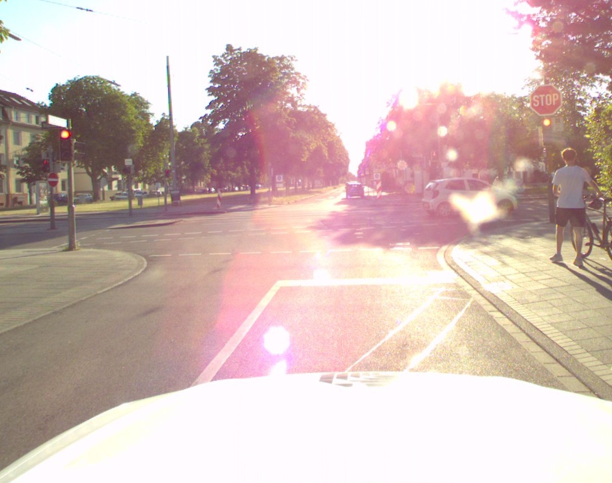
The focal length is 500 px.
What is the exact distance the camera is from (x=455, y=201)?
18.5 m

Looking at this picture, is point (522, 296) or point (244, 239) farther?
point (244, 239)

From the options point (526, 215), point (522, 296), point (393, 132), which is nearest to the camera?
point (522, 296)

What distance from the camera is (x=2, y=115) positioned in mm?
70286

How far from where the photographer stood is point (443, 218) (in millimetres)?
17688

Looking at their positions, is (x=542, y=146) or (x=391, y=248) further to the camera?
(x=542, y=146)

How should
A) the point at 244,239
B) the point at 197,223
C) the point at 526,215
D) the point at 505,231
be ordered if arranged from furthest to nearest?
the point at 197,223, the point at 526,215, the point at 244,239, the point at 505,231

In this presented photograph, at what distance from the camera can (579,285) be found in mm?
6487

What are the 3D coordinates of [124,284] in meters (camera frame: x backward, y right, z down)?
(-8.27, -2.77, 0.62)

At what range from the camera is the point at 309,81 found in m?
52.0

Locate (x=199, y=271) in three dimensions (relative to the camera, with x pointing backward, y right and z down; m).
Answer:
(-9.51, -1.87, 0.49)

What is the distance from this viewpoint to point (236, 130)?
133ft

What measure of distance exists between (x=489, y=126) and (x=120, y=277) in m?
34.7

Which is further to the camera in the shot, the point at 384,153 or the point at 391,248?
the point at 384,153

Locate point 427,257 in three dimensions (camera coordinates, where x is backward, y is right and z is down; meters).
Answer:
(-10.29, 2.55, 0.30)

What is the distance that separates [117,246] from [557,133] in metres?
32.9

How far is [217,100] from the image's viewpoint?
42.2 meters

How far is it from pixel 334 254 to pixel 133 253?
490 centimetres

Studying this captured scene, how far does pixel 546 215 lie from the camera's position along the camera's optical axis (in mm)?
17023

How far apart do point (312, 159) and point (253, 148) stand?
3202 centimetres

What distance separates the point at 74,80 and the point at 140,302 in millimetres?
63286

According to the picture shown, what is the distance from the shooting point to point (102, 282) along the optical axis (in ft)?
28.1

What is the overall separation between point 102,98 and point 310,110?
28.4 meters
